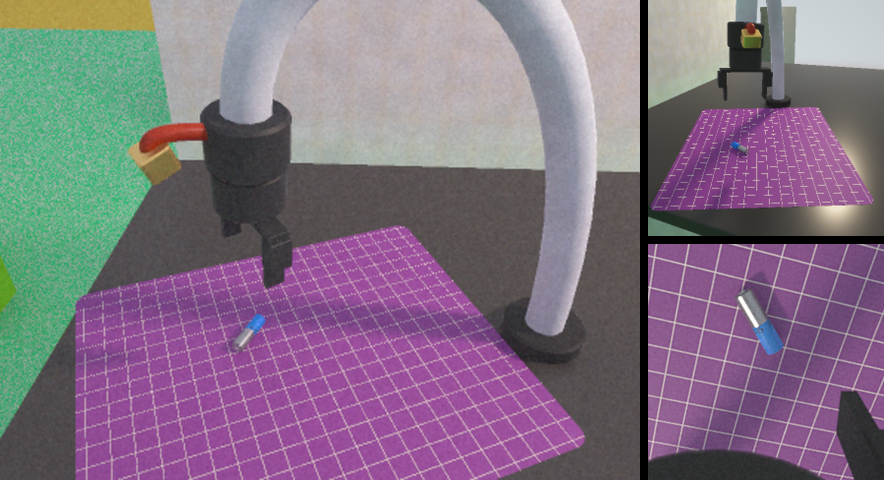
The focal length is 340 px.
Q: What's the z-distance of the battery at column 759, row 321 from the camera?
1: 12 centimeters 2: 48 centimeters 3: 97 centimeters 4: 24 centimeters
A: 4
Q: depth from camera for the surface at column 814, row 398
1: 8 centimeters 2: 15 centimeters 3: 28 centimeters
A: 3
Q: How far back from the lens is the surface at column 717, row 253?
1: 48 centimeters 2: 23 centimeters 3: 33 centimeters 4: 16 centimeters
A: 2
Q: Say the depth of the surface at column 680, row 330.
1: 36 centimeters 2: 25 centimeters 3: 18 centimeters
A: 2
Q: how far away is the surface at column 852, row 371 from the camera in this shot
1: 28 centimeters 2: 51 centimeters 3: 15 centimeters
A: 1
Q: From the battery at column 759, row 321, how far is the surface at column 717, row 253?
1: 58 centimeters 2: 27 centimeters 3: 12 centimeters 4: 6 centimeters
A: 4
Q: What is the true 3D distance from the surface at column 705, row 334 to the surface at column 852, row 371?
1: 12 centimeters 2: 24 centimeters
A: 1
